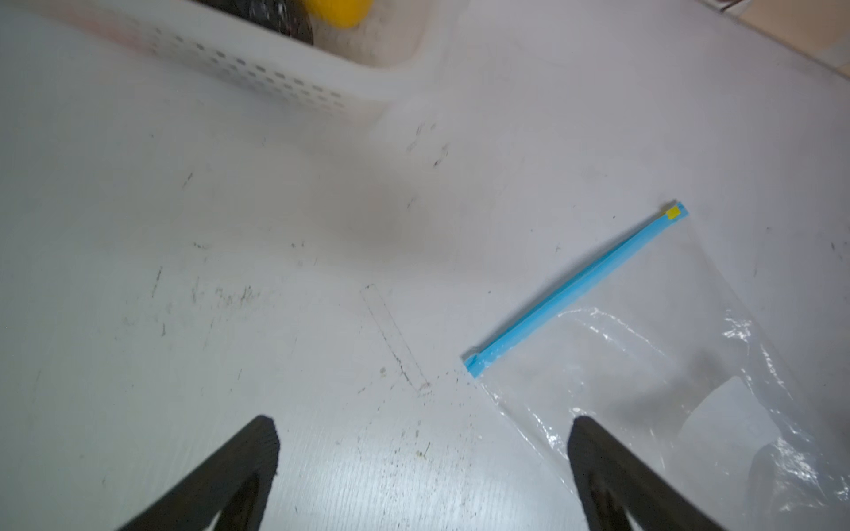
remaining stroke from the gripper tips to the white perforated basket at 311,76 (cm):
9
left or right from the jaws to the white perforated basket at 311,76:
left
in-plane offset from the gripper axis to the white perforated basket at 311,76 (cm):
left by 5, then up by 10
